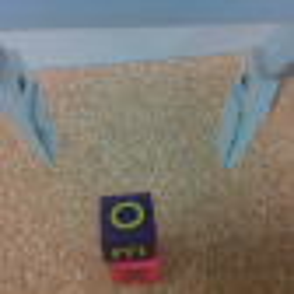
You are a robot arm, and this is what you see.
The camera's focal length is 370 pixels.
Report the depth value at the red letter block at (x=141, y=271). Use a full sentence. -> The depth of the red letter block at (x=141, y=271) is 26.4cm.
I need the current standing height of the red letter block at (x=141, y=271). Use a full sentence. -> The red letter block at (x=141, y=271) stands 3.7cm high.
